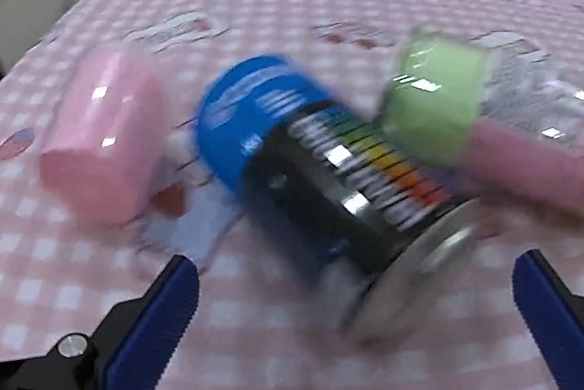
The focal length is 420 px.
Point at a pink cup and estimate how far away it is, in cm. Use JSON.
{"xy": [107, 133], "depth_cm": 15.3}
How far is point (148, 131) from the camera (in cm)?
17.5
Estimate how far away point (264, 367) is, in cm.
13.6
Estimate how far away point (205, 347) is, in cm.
13.8
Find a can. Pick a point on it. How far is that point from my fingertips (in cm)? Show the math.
Where the fingertips would meet: pixel (351, 250), depth ≈ 13.1 cm
Can: pixel (370, 228), depth ≈ 11.9 cm
Forward = object depth - fingertip depth = 11.9 - 13.1 = -1.2 cm
Right of the fingertips ≈ 0.6 cm
Down from the fingertips ≈ -1.0 cm
Straight-line distance = √(forward² + right² + down²) = √((-1.2)² + 0.6² + (-1.0)²) = 1.7 cm
